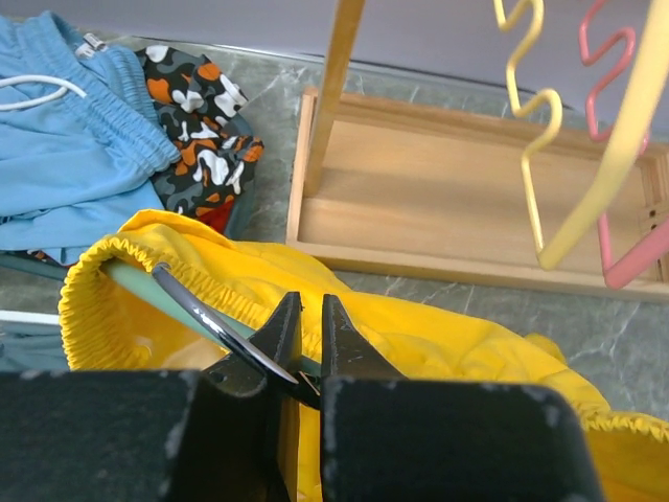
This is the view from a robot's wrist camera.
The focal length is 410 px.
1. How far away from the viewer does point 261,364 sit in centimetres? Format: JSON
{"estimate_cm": 8.1}
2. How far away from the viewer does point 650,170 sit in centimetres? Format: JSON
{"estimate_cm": 63.4}
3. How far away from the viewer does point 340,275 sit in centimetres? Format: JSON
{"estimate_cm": 54.0}
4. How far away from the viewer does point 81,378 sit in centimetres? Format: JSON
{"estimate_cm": 3.3}
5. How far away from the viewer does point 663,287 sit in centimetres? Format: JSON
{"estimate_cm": 54.6}
